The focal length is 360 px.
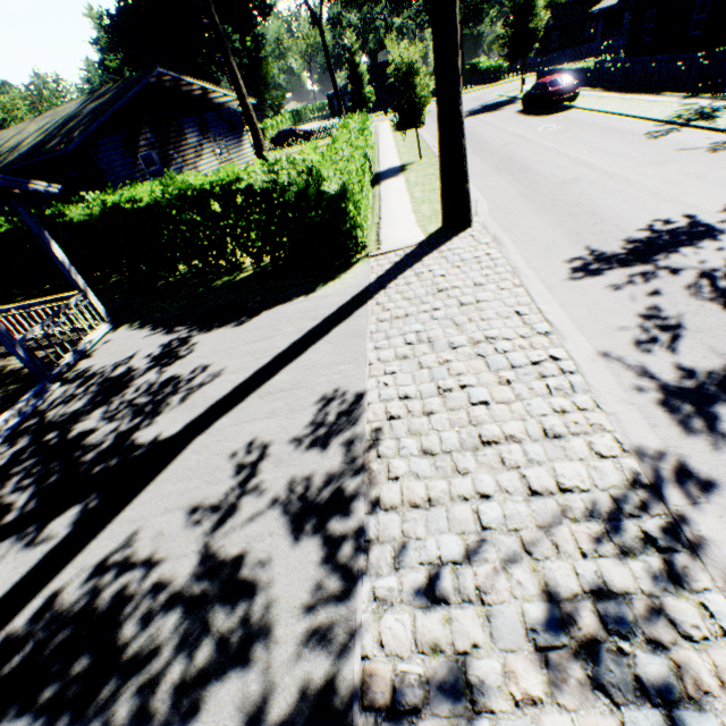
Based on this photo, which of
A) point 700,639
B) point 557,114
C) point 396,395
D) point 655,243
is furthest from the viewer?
point 557,114

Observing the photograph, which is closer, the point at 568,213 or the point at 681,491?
the point at 681,491

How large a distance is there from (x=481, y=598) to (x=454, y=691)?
74 centimetres

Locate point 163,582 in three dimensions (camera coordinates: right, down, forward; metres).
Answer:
(-2.32, 2.56, 4.23)

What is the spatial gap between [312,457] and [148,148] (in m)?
20.9

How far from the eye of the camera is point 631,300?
21.1 feet

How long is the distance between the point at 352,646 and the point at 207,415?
4434 millimetres

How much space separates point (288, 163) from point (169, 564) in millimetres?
8563

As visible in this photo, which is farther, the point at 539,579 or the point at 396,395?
the point at 396,395

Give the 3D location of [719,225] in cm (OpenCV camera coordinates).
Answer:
(765, -295, 778)

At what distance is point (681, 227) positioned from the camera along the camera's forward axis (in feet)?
26.4

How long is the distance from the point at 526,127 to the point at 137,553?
25513 mm

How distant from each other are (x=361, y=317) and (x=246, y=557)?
5174 mm

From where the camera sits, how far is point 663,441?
13.9 feet

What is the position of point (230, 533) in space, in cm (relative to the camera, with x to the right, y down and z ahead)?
(-165, 213, 454)

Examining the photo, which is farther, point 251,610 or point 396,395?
point 396,395

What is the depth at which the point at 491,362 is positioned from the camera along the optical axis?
5836 mm

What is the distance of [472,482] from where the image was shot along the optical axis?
4.30 metres

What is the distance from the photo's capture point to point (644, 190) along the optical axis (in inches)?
397

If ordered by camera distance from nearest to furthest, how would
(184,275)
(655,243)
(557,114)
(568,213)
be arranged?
(655,243) → (568,213) → (184,275) → (557,114)

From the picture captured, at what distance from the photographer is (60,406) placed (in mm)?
7777

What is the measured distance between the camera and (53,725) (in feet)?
11.1

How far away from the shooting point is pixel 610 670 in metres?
2.83
